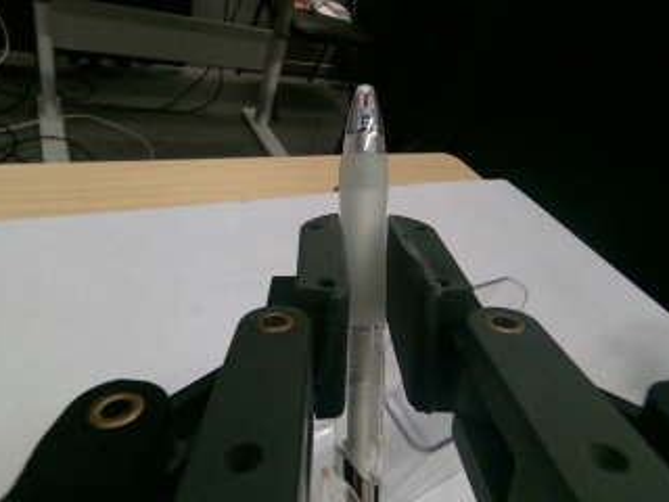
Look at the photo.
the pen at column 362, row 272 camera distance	4 inches
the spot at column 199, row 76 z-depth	83 inches
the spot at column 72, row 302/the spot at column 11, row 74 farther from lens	The spot at column 11, row 74
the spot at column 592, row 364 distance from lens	15 inches
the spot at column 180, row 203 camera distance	16 inches
